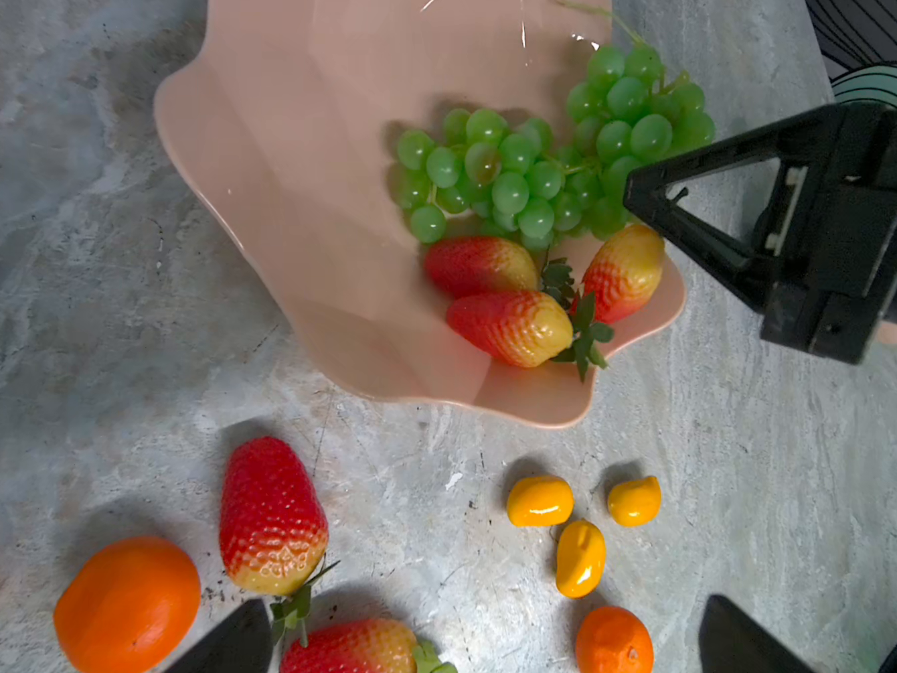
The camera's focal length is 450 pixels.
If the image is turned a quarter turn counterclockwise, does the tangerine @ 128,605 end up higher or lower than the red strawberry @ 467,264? lower
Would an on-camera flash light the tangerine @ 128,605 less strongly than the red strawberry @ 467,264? no
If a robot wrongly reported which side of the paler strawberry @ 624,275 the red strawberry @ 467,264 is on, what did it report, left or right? right
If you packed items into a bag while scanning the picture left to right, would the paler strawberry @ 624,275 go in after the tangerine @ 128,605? yes
